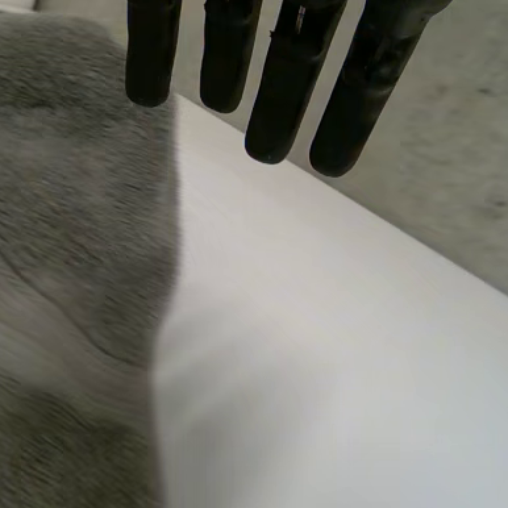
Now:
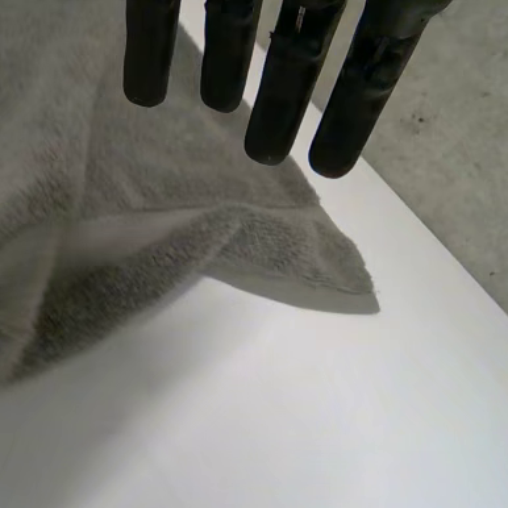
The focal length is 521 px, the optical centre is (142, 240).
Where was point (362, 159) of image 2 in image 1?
[444, 258]
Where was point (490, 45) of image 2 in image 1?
out of view
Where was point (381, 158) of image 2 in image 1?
[464, 253]
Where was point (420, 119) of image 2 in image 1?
[498, 203]
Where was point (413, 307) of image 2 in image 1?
out of view
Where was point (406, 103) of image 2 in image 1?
[475, 189]
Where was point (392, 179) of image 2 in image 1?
[486, 273]
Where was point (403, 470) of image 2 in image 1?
out of view
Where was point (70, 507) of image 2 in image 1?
out of view
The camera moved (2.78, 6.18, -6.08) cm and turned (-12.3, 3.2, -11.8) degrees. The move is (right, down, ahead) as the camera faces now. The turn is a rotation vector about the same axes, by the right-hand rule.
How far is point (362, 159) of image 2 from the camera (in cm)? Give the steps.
Same point in image 1: (444, 258)
Lens distortion: small
Corrected for the turn = (444, 258) rotated by (12.3, -3.2, 11.8) degrees = (409, 205)
Disparity in x = 409 - 362 = 47 px
Pixels from centre = 409 - 142 = 267 px
Depth = (focal length * move right - pixels from centre * move ahead) / disparity = (521 * 2.78 - 267 * (-6.08)) / 47 = (1448.38 - (-1623.36)) / 47 = 3071.74 / 47 = 65.4 cm
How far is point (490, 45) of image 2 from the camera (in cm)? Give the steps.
Same point in image 1: out of view, so can't triangulate
Depth by eye ~ 55.0 cm
